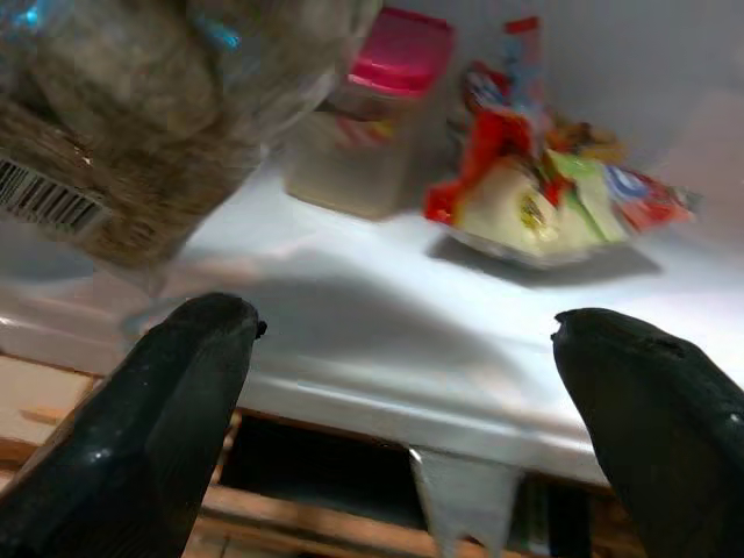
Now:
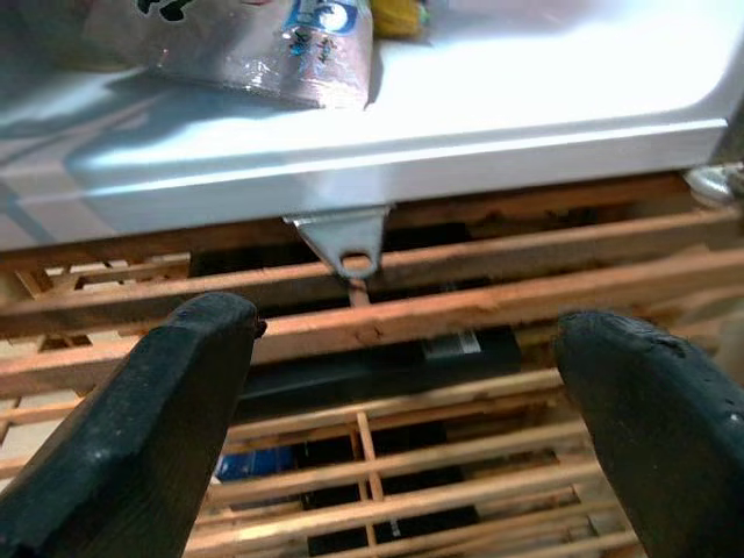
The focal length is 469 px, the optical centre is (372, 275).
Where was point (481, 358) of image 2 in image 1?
out of view
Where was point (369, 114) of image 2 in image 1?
hidden
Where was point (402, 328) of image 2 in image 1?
out of view
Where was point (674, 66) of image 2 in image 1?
out of view
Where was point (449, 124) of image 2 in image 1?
hidden
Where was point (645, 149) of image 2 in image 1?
out of view
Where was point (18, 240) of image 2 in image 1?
hidden
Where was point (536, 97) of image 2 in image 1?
out of view
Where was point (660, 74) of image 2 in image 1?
out of view
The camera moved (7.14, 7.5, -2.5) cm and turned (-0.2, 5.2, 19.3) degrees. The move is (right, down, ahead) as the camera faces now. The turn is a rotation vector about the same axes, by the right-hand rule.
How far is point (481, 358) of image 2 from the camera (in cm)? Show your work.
In image 1: out of view, so can't triangulate
Estimated depth ≈ 33.9 cm
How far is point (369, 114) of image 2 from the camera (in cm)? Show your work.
In image 1: hidden, so can't triangulate
Estimated depth ≈ 20.0 cm
